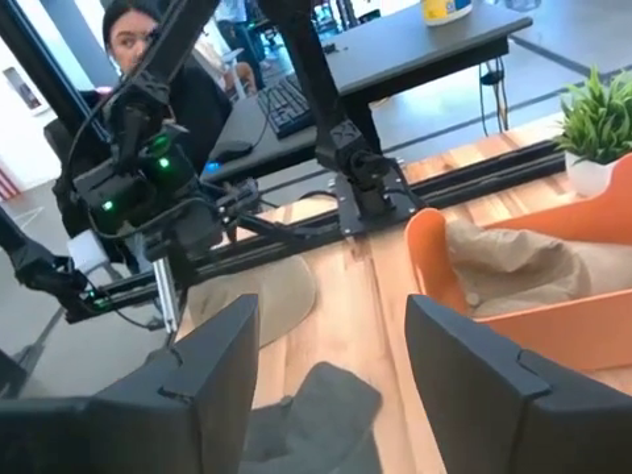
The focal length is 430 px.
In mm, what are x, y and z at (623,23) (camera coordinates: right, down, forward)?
(2136, -1490, 3065)

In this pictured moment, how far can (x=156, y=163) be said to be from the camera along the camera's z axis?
1.670ft

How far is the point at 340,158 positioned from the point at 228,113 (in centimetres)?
84.9

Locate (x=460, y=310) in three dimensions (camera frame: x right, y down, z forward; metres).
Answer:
(0.166, 0.085, 0.500)

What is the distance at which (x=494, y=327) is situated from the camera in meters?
0.357

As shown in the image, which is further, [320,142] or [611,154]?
[320,142]

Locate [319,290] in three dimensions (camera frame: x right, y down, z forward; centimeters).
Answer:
(0.4, 8.1, 64.7)

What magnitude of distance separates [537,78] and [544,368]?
3.325 metres

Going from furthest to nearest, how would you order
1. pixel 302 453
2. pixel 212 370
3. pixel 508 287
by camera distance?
pixel 508 287 → pixel 302 453 → pixel 212 370

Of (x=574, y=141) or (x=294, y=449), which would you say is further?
(x=574, y=141)

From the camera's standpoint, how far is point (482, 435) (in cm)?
7.3

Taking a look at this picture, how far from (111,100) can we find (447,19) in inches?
32.67

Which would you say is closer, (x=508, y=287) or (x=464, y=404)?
(x=464, y=404)

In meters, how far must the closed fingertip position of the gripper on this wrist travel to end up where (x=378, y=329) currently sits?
0.453

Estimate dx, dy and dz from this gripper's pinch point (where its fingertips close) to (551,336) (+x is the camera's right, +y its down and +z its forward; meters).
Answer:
(0.191, 0.064, 0.255)

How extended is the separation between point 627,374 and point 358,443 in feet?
0.833

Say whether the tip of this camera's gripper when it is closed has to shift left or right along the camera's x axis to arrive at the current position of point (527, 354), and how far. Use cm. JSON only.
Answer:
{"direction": "right", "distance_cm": 3.1}

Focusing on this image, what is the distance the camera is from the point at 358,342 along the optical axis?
0.539 metres

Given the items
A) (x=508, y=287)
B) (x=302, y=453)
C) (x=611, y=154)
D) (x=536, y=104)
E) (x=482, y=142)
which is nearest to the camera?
(x=302, y=453)

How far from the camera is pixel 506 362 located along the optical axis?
72 millimetres

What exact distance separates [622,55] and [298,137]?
2.693 meters

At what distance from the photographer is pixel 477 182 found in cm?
70.2

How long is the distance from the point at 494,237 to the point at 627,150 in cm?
21.3

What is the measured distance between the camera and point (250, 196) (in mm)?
588

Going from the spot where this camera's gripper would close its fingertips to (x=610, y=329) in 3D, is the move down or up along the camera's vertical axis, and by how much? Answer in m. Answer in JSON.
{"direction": "down", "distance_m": 0.057}

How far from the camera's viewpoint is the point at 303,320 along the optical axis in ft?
1.994

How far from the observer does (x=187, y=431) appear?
5.2 centimetres
